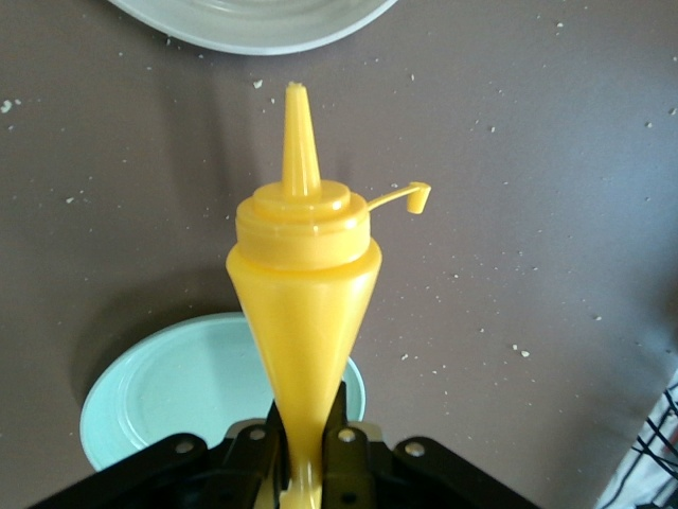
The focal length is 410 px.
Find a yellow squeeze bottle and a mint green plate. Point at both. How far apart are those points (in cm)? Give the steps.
Yellow squeeze bottle: pixel (304, 260), depth ≈ 11.0 cm
Mint green plate: pixel (194, 379), depth ≈ 29.9 cm
Difference in the image plane ≈ 13.2 cm
Depth difference = 29.9 - 11.0 = 18.9 cm
Total distance = √(difference in the image plane² + depth difference²) = √(13.2² + 18.9²) = 23.1 cm
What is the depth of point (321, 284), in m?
0.11
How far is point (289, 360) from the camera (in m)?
0.12
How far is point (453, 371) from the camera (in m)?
0.37
